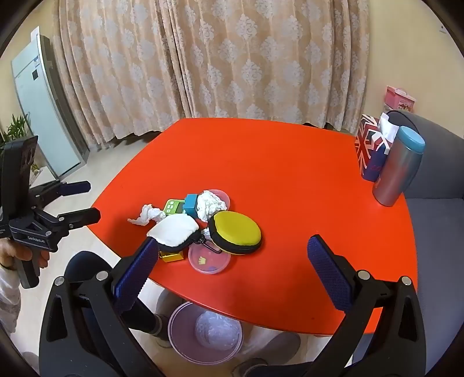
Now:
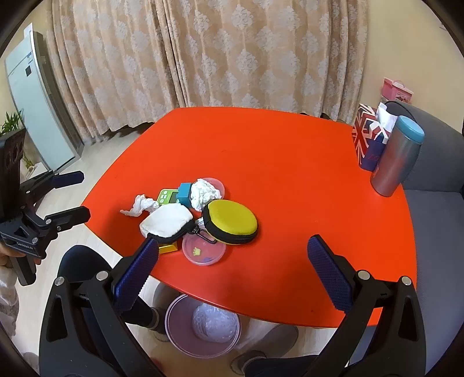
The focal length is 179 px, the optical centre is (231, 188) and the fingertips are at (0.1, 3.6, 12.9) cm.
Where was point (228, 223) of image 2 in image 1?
[233, 233]
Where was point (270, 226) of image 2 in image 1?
[273, 236]
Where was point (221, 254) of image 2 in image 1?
[225, 264]
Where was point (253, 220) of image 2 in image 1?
[257, 231]
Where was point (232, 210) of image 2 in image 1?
[236, 221]
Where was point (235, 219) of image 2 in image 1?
[240, 230]
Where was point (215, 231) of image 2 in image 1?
[221, 241]
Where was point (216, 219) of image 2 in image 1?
[221, 230]
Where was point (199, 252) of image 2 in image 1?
[205, 261]
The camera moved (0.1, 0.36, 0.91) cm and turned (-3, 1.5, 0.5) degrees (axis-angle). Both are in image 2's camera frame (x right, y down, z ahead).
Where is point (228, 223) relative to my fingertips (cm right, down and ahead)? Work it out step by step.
Match in image 1: (233, 233)
Lens distortion: small
Corrected for the turn = (233, 233) rotated by (3, -1.5, -0.5) degrees = (229, 223)
Parallax in x = 229 - 228 = 1 px, too small to triangulate
Estimated depth ≈ 22.0 cm
Right of the camera = (x - centre x) × depth / focal length = (228 - 231) × 22.0 / 179 = -0.4 cm
Down from the camera = (y - centre y) × depth / focal length = (223 - 188) × 22.0 / 179 = 4.3 cm
Offset = (right, down, depth) - fingertips = (-0.4, 4.3, 22.0) - (0.1, 3.6, 12.9) = (-0.5, 0.7, 9.1) cm
Between the fingers? no
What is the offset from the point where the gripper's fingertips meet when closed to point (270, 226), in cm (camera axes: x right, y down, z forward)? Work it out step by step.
Match in image 1: (273, 236)
Lens distortion: small
Corrected for the turn = (273, 236) rotated by (3, -1.5, -0.5) degrees = (268, 225)
Parallax in x = 268 - 270 = -2 px, too small to triangulate
Estimated depth ≈ 26.6 cm
Right of the camera ≈ 5.9 cm
Down from the camera ≈ 5.9 cm
Offset = (right, down, depth) - fingertips = (5.9, 5.9, 26.6) - (0.1, 3.6, 12.9) = (5.8, 2.3, 13.7) cm
Between the fingers? no
